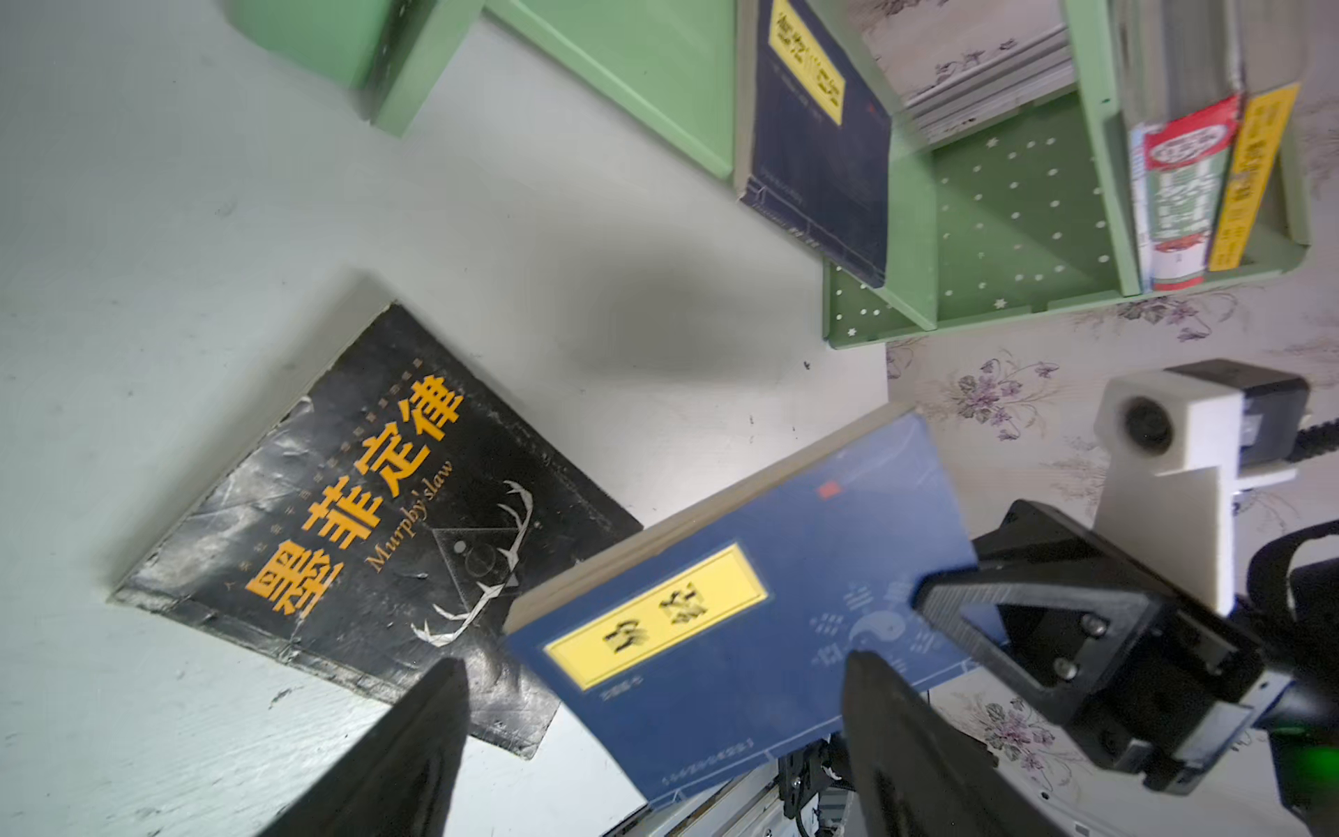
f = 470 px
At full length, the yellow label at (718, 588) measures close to 9cm.
